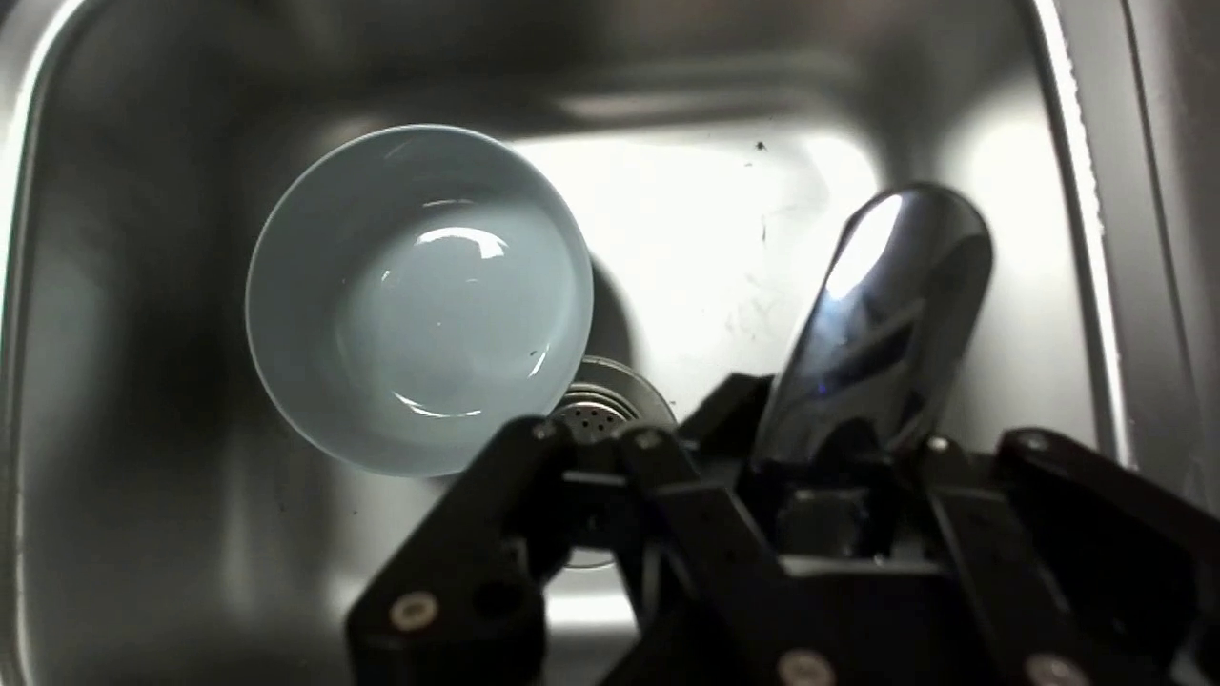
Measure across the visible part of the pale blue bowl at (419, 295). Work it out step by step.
Physical size ≈ 18.2 cm
Edges: (268, 396), (561, 200)
Size in the image = sqrt((561 - 268)^2 + (396 - 200)^2) = 353 px
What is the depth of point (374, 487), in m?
0.417
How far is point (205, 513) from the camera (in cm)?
37.1
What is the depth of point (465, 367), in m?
0.415
